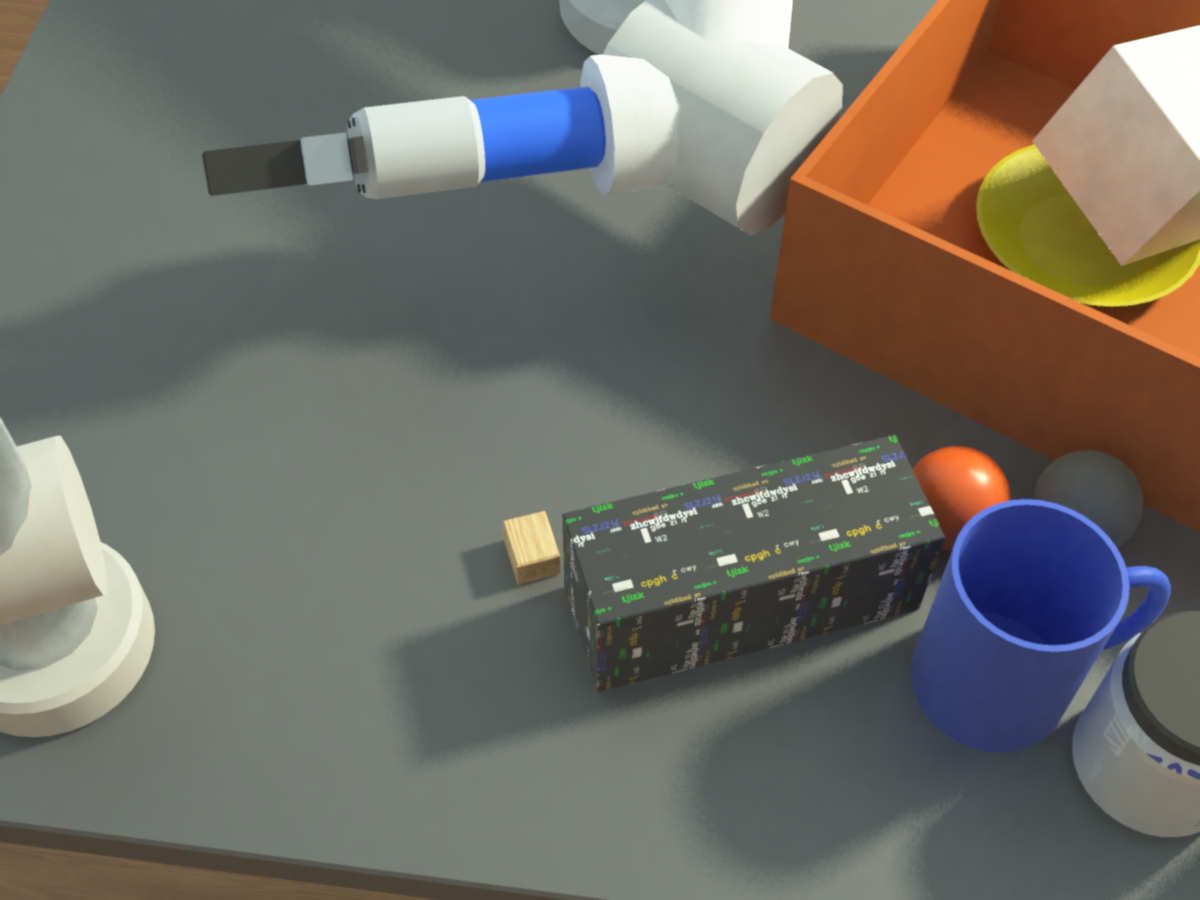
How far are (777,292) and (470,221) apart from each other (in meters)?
0.21

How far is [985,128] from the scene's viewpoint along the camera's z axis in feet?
3.37

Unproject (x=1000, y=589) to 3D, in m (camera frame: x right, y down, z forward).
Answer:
(0.208, 0.073, 0.793)

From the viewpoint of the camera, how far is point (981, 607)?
31.89 inches

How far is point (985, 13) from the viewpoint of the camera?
101.5 cm

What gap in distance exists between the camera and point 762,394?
902mm

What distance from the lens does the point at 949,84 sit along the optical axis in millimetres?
1023

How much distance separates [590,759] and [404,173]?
0.32 metres

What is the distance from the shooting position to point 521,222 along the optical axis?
3.215 ft

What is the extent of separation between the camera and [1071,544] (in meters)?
0.74

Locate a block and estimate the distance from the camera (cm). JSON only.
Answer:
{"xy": [531, 547], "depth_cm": 81.7}

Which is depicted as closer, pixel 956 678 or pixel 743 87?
pixel 956 678

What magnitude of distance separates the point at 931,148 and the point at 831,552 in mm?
379

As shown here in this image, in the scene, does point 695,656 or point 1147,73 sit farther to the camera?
point 1147,73

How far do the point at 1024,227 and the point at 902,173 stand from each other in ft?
0.29

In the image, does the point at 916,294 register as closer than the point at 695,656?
No

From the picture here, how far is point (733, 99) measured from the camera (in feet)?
2.71

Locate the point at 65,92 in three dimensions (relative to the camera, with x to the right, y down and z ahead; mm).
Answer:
(-367, -245, 1047)
